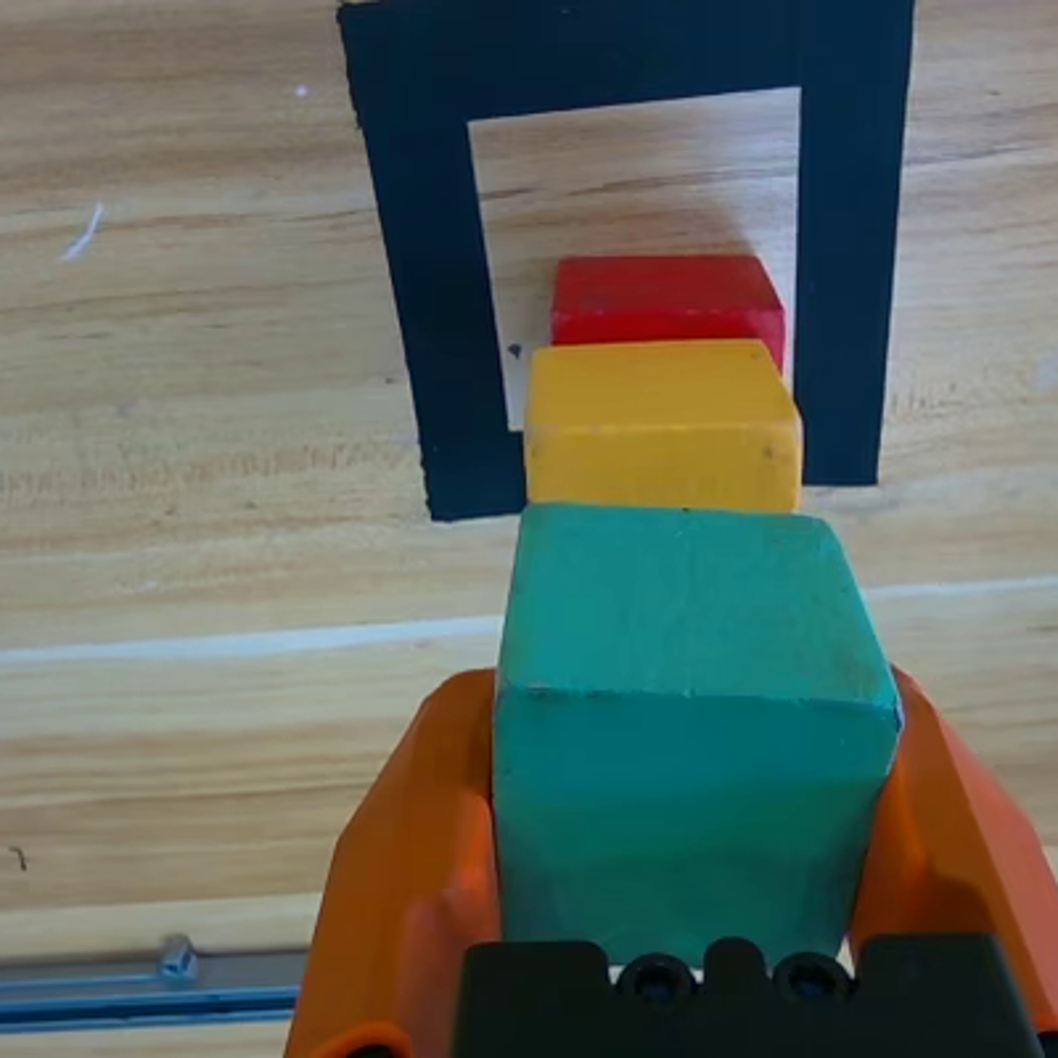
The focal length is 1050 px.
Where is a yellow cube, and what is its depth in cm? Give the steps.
Pixel: (681, 421)
Opposite edges: (527, 425), (800, 425)
Size in the image = 800 - 527 = 273 px
True size: about 3.8 cm
Depth = focal length * true size / size in the image = 1050 * 3.8 / 273 = 14.6 cm
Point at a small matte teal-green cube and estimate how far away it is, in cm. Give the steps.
Pixel: (696, 707)
Opposite edges: (495, 729), (894, 745)
Size in the image = sqrt((894 - 495)^2 + (745 - 729)^2) = 399 px
True size: about 4.1 cm
Depth = focal length * true size / size in the image = 1050 * 4.1 / 399 = 10.8 cm
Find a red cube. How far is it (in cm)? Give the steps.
Pixel: (609, 297)
Opposite edges: (557, 288), (783, 314)
Size in the image = sqrt((783 - 557)^2 + (314 - 288)^2) = 227 px
True size: about 4.2 cm
Depth = focal length * true size / size in the image = 1050 * 4.2 / 227 = 19.4 cm
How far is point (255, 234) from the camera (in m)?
0.205
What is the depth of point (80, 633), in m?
0.256
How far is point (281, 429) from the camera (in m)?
0.228
